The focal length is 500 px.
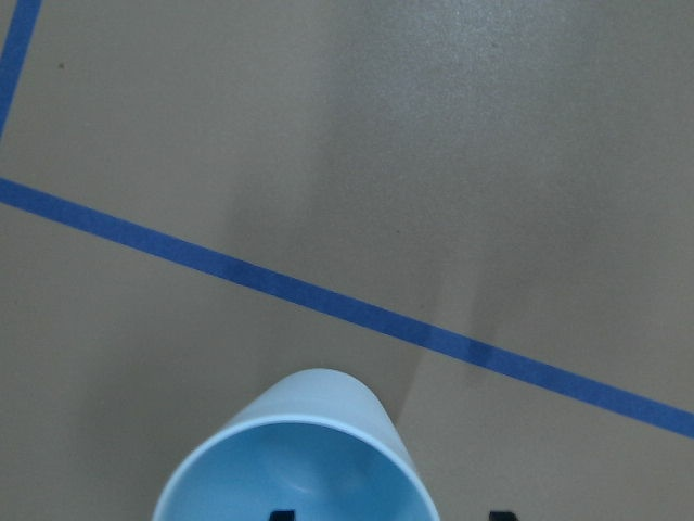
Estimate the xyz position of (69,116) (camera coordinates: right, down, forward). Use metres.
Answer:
(-0.114, -0.058, 0.205)

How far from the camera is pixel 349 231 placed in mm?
205

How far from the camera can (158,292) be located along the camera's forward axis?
8.22 inches

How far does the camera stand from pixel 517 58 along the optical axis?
0.653 feet

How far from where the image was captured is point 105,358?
0.692ft

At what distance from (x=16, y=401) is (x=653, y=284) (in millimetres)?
271

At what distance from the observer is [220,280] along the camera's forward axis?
0.208m

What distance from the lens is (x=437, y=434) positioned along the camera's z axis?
0.687 ft

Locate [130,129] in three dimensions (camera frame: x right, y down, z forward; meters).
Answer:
(-0.089, -0.053, 0.205)

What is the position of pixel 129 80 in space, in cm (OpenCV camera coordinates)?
(-8.9, -7.3, 20.4)

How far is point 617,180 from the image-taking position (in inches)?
7.91

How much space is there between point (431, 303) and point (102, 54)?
0.168 m

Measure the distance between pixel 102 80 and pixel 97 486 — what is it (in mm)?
171

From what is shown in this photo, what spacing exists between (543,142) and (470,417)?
0.116 meters

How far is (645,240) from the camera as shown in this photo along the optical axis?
0.202 m

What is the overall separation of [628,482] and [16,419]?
0.261 m

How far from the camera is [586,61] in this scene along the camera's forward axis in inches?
7.81

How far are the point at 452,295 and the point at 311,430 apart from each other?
81 millimetres
